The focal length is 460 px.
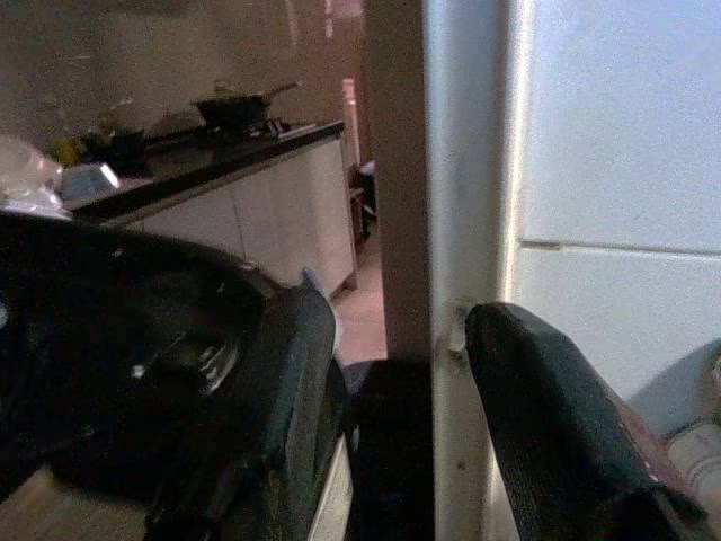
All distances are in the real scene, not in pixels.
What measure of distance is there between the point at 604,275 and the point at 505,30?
155mm

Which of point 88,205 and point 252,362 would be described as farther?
point 88,205

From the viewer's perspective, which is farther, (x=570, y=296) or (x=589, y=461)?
(x=570, y=296)

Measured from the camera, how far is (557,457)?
0.062m

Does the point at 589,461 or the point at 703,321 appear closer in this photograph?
the point at 589,461

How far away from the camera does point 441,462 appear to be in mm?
399

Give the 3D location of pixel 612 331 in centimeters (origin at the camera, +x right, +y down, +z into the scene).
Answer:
(16.1, 3.9, 29.7)

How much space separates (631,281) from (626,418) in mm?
250

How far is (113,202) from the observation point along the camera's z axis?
0.887 meters

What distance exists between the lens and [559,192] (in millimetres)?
268

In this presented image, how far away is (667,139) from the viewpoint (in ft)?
0.778

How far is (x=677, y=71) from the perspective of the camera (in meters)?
0.223

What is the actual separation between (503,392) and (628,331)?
9.98 inches

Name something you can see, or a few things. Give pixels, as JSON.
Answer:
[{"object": "kitchen counter", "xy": [224, 158]}, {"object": "dark machine", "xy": [113, 338]}]

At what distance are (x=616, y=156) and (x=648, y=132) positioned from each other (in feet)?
0.059

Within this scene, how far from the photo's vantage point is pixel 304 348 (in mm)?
74

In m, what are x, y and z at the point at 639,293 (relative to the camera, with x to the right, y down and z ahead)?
(0.168, 0.014, 0.280)

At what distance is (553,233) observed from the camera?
0.924 ft
